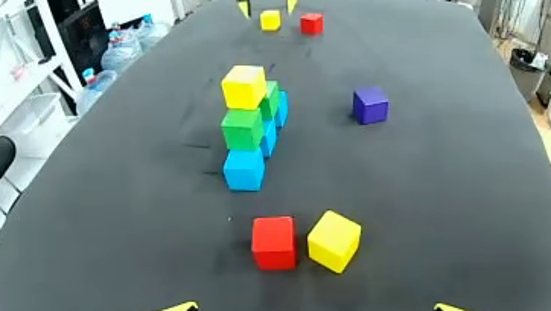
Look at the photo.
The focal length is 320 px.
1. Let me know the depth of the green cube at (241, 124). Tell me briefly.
Along the camera's viewing axis, the green cube at (241, 124) is 27.5 centimetres out.
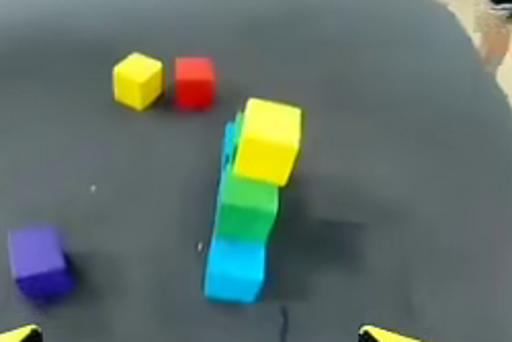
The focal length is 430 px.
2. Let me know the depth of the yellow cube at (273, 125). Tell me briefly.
Along the camera's viewing axis, the yellow cube at (273, 125) is 22.1 centimetres out.
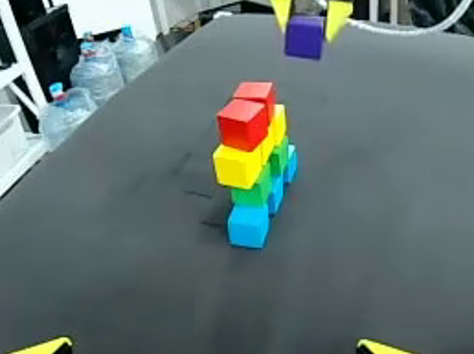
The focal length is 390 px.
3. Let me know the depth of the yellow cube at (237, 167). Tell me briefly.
Along the camera's viewing axis, the yellow cube at (237, 167) is 31.4 centimetres out.
